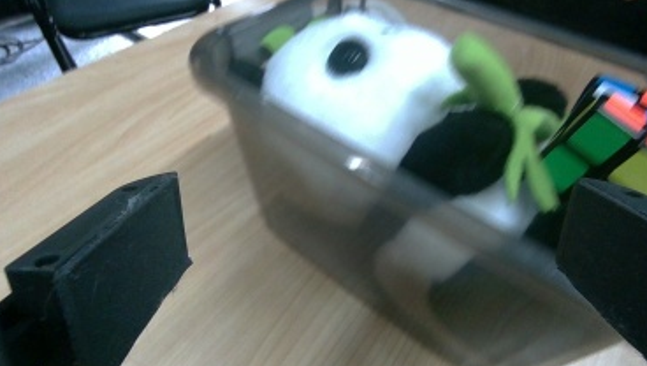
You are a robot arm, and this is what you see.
**camera to point [132, 164] distance pls
(in inches)**
It's roughly 12.3 inches from the lens.

**What's the distance to the container wall near [315, 194] from the camera position (inches)?**
7.4 inches.

**Distance to point [563, 328] exceeds distance to point [130, 335] by how much (inches)?**
Looks like 2.4 inches.

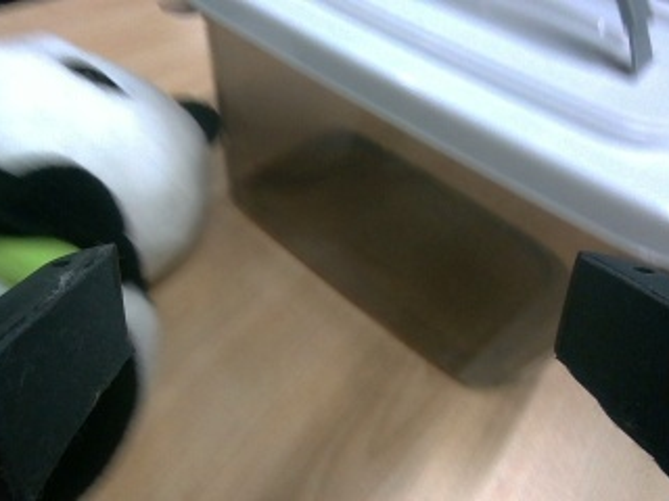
**camera to the box near [400, 239] distance pls
(in inches)**
It's roughly 7.5 inches from the lens.

**What's the distance to point [93, 257] from the camera position (inches)?**
2.9 inches.

